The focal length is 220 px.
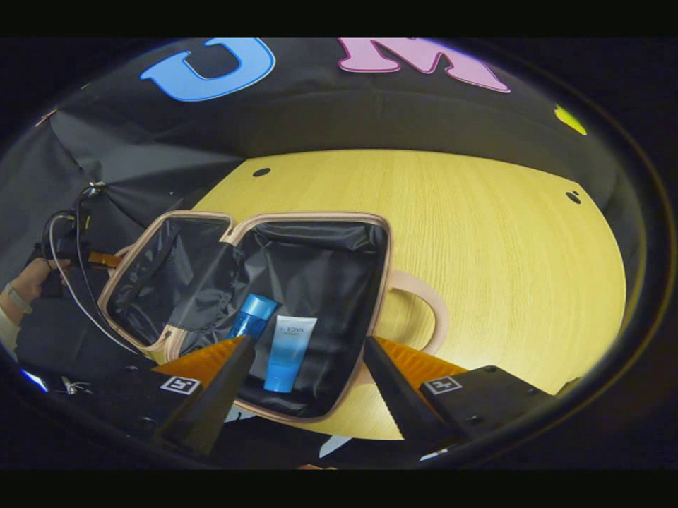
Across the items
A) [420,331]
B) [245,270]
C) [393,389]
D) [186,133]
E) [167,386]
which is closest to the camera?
[167,386]

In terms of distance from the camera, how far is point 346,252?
32.0 cm

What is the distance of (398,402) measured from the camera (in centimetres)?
7.2

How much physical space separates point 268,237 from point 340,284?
0.487 ft

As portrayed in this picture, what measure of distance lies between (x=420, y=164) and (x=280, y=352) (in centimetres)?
53.5

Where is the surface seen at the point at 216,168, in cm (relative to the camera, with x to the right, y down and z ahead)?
(-39.7, -34.5, 58.1)

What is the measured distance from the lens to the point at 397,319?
253 mm

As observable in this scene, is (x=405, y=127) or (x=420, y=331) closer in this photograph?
(x=420, y=331)

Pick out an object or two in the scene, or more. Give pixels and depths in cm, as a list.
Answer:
- blue bottle (252,315): 25.5 cm
- small pink-trimmed suitcase (246,281): 30.0 cm
- white-and-blue tube (288,345): 23.8 cm

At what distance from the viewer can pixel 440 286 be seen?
0.268 metres

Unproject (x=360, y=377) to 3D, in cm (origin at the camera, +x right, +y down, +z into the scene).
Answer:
(2.7, 13.3, 17.3)

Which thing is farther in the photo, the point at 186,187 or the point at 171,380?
the point at 186,187

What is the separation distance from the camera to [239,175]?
1.921ft

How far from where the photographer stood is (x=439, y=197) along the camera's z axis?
1.233ft

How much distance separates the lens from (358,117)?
1.390 ft

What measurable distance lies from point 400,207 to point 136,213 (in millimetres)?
779

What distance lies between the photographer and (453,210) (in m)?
0.351

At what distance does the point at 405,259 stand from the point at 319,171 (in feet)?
1.075
